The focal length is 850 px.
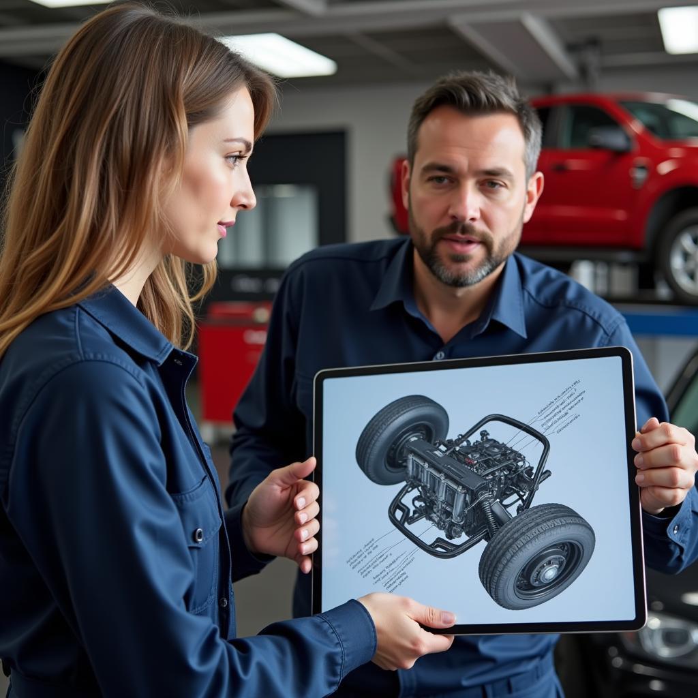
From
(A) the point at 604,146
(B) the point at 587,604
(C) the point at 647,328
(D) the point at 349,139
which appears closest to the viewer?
(B) the point at 587,604

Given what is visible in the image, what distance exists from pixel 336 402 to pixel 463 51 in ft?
26.4

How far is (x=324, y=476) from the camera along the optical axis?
1.36 meters

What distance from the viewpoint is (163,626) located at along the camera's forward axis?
904 mm

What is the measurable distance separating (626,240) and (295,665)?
443 cm

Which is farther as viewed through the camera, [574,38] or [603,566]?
[574,38]

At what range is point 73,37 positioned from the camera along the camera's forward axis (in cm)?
107

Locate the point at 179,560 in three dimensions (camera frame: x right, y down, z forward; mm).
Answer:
(-191, 238, 959)

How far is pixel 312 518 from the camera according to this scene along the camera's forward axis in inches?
52.3

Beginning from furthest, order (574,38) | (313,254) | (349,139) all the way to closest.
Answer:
(349,139), (574,38), (313,254)

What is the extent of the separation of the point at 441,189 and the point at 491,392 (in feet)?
1.77

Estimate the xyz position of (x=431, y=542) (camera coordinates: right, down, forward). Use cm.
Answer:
(13, 30, 133)

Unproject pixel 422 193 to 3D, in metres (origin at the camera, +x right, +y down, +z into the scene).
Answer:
(0.15, -0.32, 1.75)

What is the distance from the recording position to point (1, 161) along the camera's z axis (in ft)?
27.4

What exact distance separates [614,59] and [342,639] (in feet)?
30.2

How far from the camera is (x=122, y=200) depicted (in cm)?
102

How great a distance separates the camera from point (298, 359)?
5.82ft

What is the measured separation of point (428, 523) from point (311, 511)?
19cm

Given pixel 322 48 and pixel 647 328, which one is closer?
pixel 647 328

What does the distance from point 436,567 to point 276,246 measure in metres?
10.00

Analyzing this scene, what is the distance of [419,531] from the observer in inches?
52.8

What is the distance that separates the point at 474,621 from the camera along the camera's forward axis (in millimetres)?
1272

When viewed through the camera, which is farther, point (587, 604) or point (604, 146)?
point (604, 146)
